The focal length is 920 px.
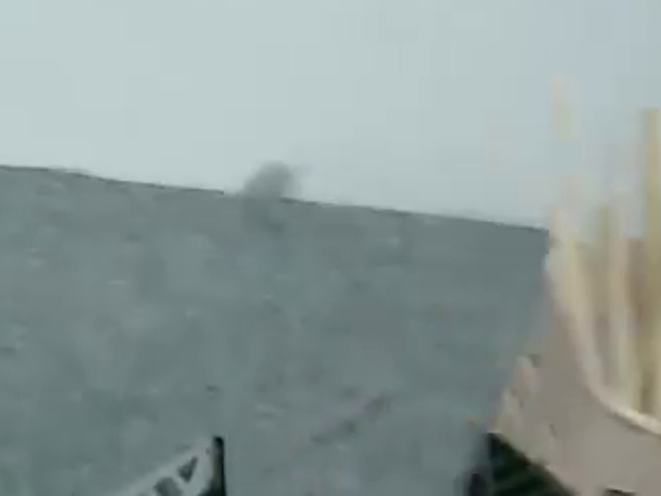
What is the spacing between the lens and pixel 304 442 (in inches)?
14.53

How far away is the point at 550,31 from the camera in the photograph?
503 millimetres

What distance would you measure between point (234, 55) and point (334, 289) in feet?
0.50

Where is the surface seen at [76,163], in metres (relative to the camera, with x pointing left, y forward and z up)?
(0.153, 0.554, 0.050)

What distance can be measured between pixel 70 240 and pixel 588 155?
304mm

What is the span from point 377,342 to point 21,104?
26.0 centimetres

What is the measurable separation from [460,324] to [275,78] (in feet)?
0.60

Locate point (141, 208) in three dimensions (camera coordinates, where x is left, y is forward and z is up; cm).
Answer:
(9.8, 47.6, 2.0)

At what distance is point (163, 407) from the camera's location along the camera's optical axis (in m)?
0.37

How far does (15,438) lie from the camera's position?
35.2 cm

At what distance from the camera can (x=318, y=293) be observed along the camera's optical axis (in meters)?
0.44

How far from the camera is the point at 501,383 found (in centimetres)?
40.9

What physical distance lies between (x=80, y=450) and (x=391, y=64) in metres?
0.28

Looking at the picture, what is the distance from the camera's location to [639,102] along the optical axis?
1.741ft

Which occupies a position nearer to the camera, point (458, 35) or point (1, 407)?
point (1, 407)

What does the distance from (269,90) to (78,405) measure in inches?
9.03

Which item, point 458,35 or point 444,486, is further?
point 458,35

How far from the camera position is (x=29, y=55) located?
511mm

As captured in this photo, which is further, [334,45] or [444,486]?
[334,45]

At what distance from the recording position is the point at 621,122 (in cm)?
53.9

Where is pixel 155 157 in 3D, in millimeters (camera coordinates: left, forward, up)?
(105, 553, 54)
